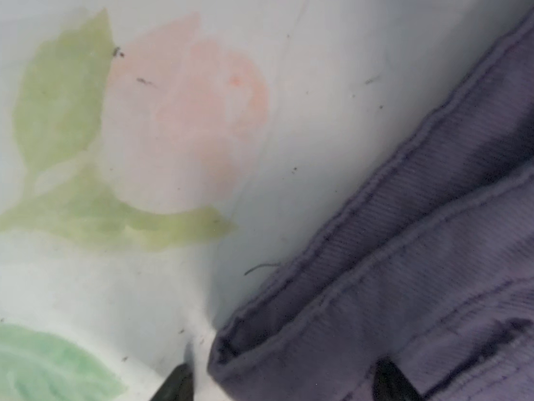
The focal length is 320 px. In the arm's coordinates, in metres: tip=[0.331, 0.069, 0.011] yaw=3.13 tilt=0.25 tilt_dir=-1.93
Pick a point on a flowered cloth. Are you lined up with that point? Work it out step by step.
Flowered cloth: pixel (32, 100)
Where the gripper would land: (279, 375)
Gap right in the image ≈ -0.058 m
Gap up in the image ≈ 0.072 m
Image right, in the arm's axes = (cos(yaw), sin(yaw)) = (cos(3.13), sin(3.13)) = (-1.000, 0.012)
Image up, in the arm's axes = (-sin(yaw), cos(yaw)) = (-0.012, -1.000)
Move = gap right × image right + gap up × image up = -0.058 × (-1.000, 0.012) + 0.072 × (-0.012, -1.000) = (0.057, -0.073) m
Target = tip + move = (0.331, 0.069) + (0.057, -0.073) = (0.388, -0.004) m
Length of the move = √(0.057² + (-0.073)²) = 0.093 m
Lined up (within 0.02 m)? 0.093 ≥ 0.02, so no
